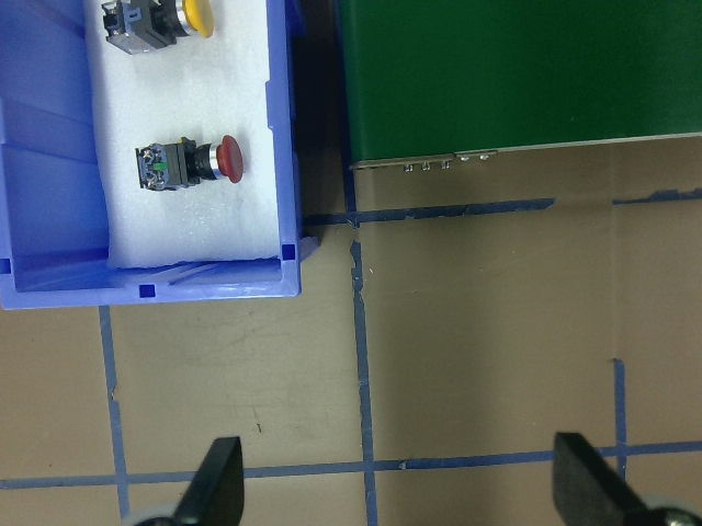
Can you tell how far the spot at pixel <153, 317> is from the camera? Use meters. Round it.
0.48 m
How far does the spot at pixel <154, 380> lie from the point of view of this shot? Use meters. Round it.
0.49 m
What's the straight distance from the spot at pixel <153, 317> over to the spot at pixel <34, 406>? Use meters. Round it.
0.15 m
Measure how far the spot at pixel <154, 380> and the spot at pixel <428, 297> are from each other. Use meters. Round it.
0.27 m
